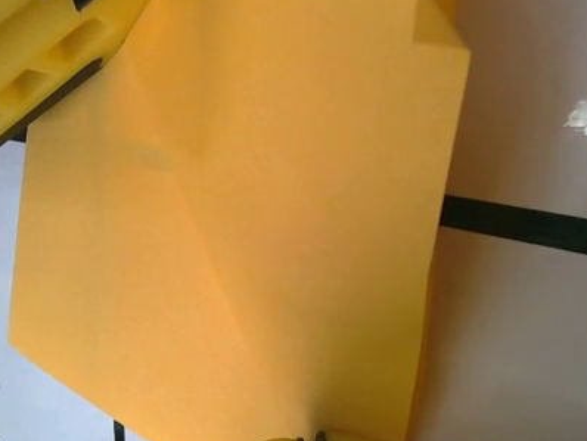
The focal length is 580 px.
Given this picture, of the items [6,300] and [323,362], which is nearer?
[323,362]

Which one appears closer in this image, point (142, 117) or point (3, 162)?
point (142, 117)

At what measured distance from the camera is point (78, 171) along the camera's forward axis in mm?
117

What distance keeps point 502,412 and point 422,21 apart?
0.049 m

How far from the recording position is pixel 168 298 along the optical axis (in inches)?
4.21

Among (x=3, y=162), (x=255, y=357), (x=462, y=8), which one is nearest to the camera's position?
(x=462, y=8)

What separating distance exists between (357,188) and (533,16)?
28 mm

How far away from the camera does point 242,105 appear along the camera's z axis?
0.086m

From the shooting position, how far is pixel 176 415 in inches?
4.39

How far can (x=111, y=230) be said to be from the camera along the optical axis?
0.374ft

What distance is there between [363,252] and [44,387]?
11.0 cm

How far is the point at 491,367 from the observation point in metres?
0.073

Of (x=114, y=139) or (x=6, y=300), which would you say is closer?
(x=114, y=139)

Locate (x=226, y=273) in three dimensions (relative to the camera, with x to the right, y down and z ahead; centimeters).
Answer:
(-1.1, 0.9, 9.6)

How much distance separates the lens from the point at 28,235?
135 mm

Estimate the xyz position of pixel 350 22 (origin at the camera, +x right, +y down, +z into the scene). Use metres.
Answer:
(0.007, -0.025, 0.074)

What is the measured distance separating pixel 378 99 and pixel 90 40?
5.0 centimetres

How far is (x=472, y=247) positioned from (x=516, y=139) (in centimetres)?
1.4

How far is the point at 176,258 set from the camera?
10.3 cm

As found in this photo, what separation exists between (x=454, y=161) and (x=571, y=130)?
1.4 centimetres

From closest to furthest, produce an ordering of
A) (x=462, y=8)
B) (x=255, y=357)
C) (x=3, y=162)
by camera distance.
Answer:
(x=462, y=8) < (x=255, y=357) < (x=3, y=162)

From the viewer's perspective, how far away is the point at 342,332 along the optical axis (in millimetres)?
83

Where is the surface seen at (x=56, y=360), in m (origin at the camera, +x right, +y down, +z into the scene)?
(-0.056, 0.033, 0.137)
